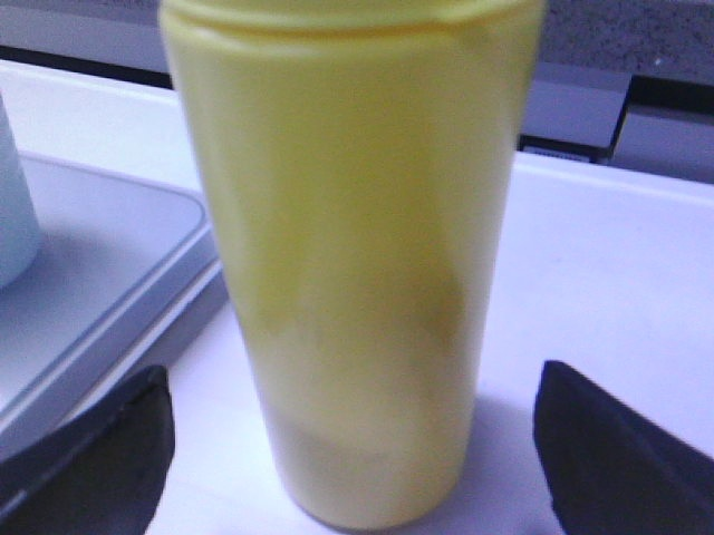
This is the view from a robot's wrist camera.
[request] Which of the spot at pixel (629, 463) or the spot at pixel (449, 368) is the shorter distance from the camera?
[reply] the spot at pixel (629, 463)
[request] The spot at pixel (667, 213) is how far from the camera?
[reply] 287 mm
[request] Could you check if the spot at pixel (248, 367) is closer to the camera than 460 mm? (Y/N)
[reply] Y
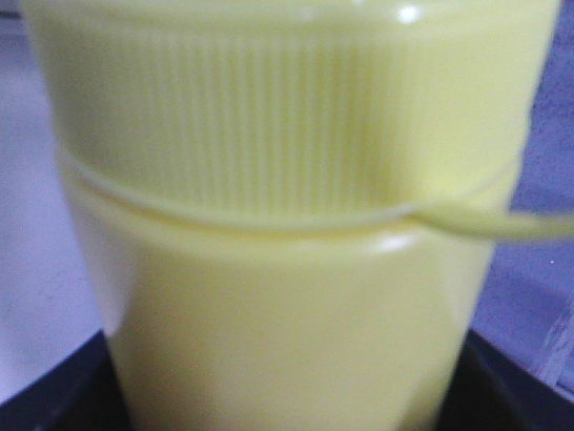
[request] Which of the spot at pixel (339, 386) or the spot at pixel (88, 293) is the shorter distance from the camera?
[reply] the spot at pixel (339, 386)
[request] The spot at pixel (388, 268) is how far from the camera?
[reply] 64 mm
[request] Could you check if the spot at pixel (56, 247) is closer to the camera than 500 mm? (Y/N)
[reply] Y
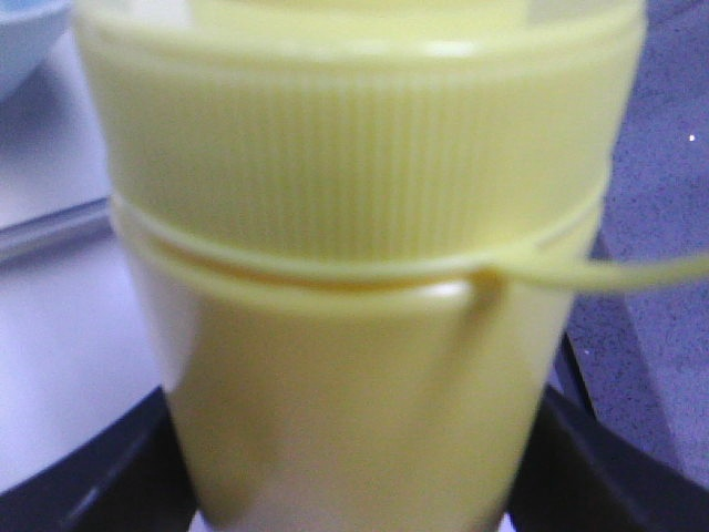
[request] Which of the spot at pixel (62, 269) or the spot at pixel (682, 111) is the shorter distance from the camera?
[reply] the spot at pixel (62, 269)
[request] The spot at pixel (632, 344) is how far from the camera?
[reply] 287 mm
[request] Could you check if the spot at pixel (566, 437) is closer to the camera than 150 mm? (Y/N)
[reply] Y
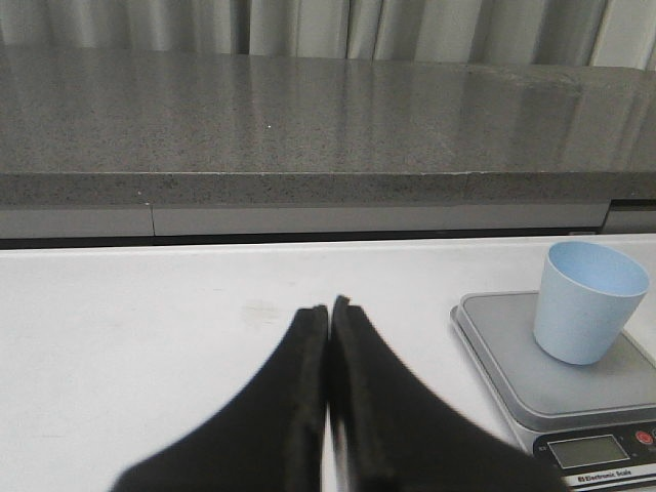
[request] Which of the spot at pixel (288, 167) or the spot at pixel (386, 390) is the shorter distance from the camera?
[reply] the spot at pixel (386, 390)
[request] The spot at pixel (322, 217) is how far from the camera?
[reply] 612 mm
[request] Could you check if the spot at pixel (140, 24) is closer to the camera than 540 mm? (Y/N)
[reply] N
